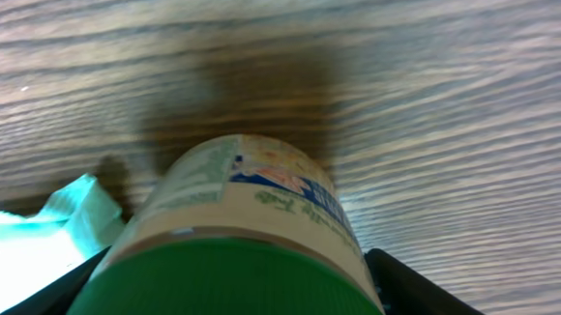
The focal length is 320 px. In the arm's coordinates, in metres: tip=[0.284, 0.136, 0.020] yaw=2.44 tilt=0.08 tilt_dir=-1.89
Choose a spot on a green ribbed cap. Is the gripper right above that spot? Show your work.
Green ribbed cap: at (200, 280)
Where the gripper would land: (251, 213)
Offset right in the image ≈ -0.007 m
Offset up in the image ≈ 0.025 m (as if seen from straight overhead; perspective puts the point's pixel below the landing spot)
Image right, in the arm's axes = (cos(yaw), sin(yaw)) = (cos(2.44), sin(2.44)) = (-0.764, 0.645)
Image up, in the arm's axes = (-sin(yaw), cos(yaw)) = (-0.645, -0.764)
Move = offset right × image right + offset up × image up = -0.007 × (-0.764, 0.645) + 0.025 × (-0.645, -0.764) = (-0.011, -0.024) m
New position = tip + move = (0.284, 0.136) + (-0.011, -0.024) = (0.273, 0.112) m
Length of the move = √((-0.011)² + (-0.024)²) = 0.026 m
Lined up (within 0.02 m)? 0.026 ≥ 0.02, so no
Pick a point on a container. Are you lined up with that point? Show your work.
Container: at (235, 251)
Where the gripper would land: (251, 213)
Offset right in the image ≈ -0.002 m
Offset up in the image ≈ 0.029 m (as if seen from straight overhead; perspective puts the point's pixel below the landing spot)
Image right, in the arm's axes = (cos(yaw), sin(yaw)) = (cos(2.44), sin(2.44)) = (-0.764, 0.645)
Image up, in the arm's axes = (-sin(yaw), cos(yaw)) = (-0.645, -0.764)
Move = offset right × image right + offset up × image up = -0.002 × (-0.764, 0.645) + 0.029 × (-0.645, -0.764) = (-0.017, -0.023) m
New position = tip + move = (0.284, 0.136) + (-0.017, -0.023) = (0.267, 0.113) m
Length of the move = √((-0.017)² + (-0.023)²) = 0.029 m
Lined up (within 0.02 m)? 0.029 ≥ 0.02, so no
